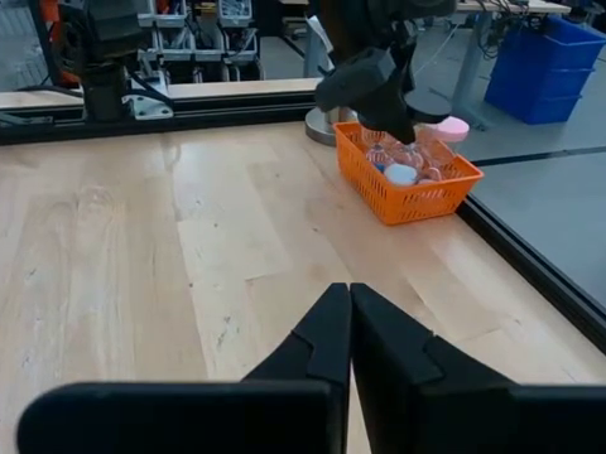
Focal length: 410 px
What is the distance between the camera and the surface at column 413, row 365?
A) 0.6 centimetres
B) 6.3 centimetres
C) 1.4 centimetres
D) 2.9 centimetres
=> B) 6.3 centimetres
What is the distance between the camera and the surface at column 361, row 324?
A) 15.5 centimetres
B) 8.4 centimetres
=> B) 8.4 centimetres
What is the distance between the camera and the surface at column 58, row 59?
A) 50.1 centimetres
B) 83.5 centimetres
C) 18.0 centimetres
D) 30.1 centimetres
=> A) 50.1 centimetres
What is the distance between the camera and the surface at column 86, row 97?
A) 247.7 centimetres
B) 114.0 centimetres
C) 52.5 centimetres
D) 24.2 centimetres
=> C) 52.5 centimetres
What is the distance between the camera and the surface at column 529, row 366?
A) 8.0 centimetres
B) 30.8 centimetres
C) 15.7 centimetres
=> B) 30.8 centimetres
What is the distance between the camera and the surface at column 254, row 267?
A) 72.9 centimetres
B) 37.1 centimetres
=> B) 37.1 centimetres
